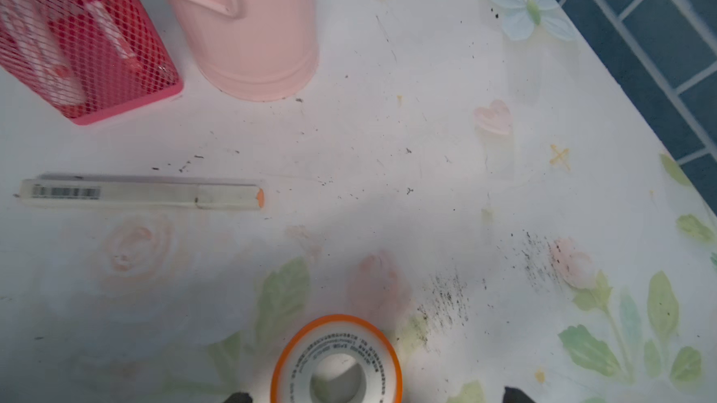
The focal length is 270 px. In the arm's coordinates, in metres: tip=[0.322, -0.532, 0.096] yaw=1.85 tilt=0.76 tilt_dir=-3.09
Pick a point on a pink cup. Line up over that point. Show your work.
Pink cup: at (250, 42)
Going straight down, the gripper lands at: (348, 360)
Offset right in the picture ≈ -0.064 m
Offset up in the picture ≈ 0.165 m
Picture right, in the arm's axes = (cos(yaw), sin(yaw)) = (cos(1.85), sin(1.85)) = (-0.276, 0.961)
Picture up, in the arm's axes = (-sin(yaw), cos(yaw)) = (-0.961, -0.276)
Move = offset right × picture right + offset up × picture up = -0.064 × (-0.276, 0.961) + 0.165 × (-0.961, -0.276) = (-0.141, -0.107) m
New position = tip + move = (0.322, -0.532) + (-0.141, -0.107) = (0.181, -0.639) m
Length of the move = √((-0.141)² + (-0.107)²) = 0.177 m
Lined up before the move (within 0.02 m)? 0.177 ≥ 0.02, so no
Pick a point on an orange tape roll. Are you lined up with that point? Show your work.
Orange tape roll: at (335, 388)
Going straight down, the gripper lands at: (348, 360)
Offset right in the picture ≈ -0.007 m
Offset up in the picture ≈ -0.014 m
Picture right, in the arm's axes = (cos(yaw), sin(yaw)) = (cos(1.85), sin(1.85)) = (-0.276, 0.961)
Picture up, in the arm's axes = (-sin(yaw), cos(yaw)) = (-0.961, -0.276)
Move = offset right × picture right + offset up × picture up = -0.007 × (-0.276, 0.961) + (-0.014) × (-0.961, -0.276) = (0.015, -0.003) m
New position = tip + move = (0.322, -0.532) + (0.015, -0.003) = (0.337, -0.535) m
Length of the move = √(0.015² + (-0.003)²) = 0.015 m
Lined up (within 0.02 m)? 0.015 < 0.02, so yes
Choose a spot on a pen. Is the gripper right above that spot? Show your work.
Pen: at (141, 194)
Going straight down, the gripper lands at: (348, 360)
Offset right in the picture ≈ -0.127 m
Offset up in the picture ≈ 0.091 m
Picture right, in the arm's axes = (cos(yaw), sin(yaw)) = (cos(1.85), sin(1.85)) = (-0.276, 0.961)
Picture up, in the arm's axes = (-sin(yaw), cos(yaw)) = (-0.961, -0.276)
Move = offset right × picture right + offset up × picture up = -0.127 × (-0.276, 0.961) + 0.091 × (-0.961, -0.276) = (-0.052, -0.147) m
New position = tip + move = (0.322, -0.532) + (-0.052, -0.147) = (0.270, -0.679) m
Length of the move = √((-0.052)² + (-0.147)²) = 0.156 m
Lined up (within 0.02 m)? 0.156 ≥ 0.02, so no
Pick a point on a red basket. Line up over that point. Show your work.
Red basket: at (77, 46)
Going straight down, the gripper lands at: (348, 360)
Offset right in the picture ≈ -0.147 m
Offset up in the picture ≈ 0.151 m
Picture right, in the arm's axes = (cos(yaw), sin(yaw)) = (cos(1.85), sin(1.85)) = (-0.276, 0.961)
Picture up, in the arm's axes = (-sin(yaw), cos(yaw)) = (-0.961, -0.276)
Move = offset right × picture right + offset up × picture up = -0.147 × (-0.276, 0.961) + 0.151 × (-0.961, -0.276) = (-0.105, -0.183) m
New position = tip + move = (0.322, -0.532) + (-0.105, -0.183) = (0.217, -0.715) m
Length of the move = √((-0.105)² + (-0.183)²) = 0.211 m
Lined up before the move (within 0.02 m)? 0.211 ≥ 0.02, so no
